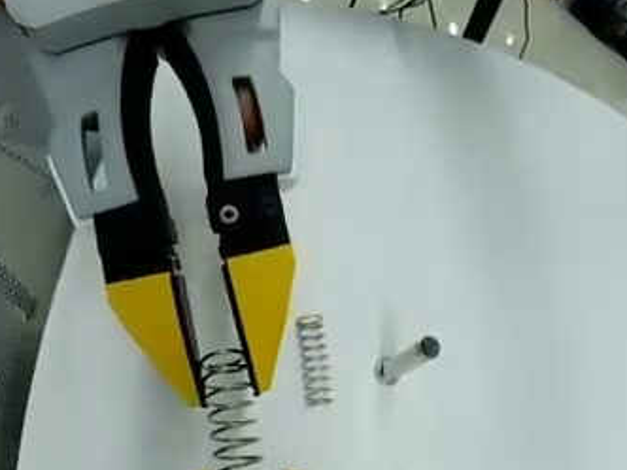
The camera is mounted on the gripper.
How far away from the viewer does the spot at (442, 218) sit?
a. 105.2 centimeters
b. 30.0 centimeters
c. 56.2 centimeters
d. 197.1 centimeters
b.
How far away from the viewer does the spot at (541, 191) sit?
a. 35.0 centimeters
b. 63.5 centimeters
a.
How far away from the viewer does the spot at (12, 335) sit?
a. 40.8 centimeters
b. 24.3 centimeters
b.
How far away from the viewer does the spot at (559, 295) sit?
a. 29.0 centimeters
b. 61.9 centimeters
a.
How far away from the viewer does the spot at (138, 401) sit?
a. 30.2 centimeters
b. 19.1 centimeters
b.
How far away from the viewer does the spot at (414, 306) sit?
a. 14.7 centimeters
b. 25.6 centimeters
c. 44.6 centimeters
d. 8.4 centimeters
b.
